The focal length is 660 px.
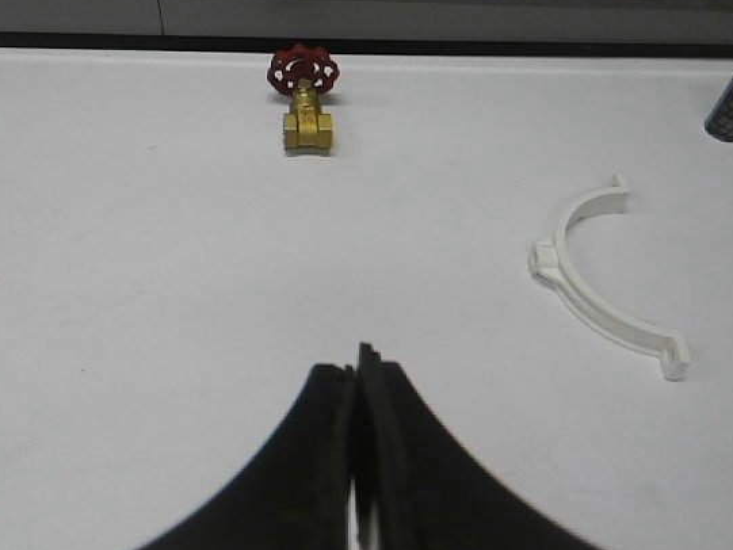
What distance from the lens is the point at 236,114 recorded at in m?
0.48

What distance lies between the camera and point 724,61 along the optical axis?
0.58 metres

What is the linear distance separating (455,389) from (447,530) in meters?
0.29

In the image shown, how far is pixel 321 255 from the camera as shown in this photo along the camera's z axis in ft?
1.34

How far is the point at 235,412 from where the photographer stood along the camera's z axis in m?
0.34

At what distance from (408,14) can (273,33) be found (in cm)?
11.1

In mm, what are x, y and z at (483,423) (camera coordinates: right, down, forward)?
(60, 76, 347)

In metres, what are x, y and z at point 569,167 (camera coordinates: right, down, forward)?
(0.145, -0.077, 0.477)

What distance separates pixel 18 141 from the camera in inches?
17.54

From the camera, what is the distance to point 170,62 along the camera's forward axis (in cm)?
51.6

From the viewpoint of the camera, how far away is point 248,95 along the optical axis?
500 millimetres

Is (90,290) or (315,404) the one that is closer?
(315,404)

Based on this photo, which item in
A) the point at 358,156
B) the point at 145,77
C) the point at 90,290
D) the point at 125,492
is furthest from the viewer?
the point at 145,77

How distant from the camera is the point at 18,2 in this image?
490mm

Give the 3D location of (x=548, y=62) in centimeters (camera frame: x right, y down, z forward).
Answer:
(15.1, -17.7, 55.4)

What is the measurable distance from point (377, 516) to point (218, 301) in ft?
1.00

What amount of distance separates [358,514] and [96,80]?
18.47 inches

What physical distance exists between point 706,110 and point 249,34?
14.54 inches

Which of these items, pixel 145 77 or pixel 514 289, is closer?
pixel 514 289

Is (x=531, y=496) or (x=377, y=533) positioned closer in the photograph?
(x=377, y=533)

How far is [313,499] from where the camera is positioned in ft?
0.25

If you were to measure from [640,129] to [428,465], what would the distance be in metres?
0.49

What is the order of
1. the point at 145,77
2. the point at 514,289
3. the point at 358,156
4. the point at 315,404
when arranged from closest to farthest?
the point at 315,404 → the point at 514,289 → the point at 358,156 → the point at 145,77
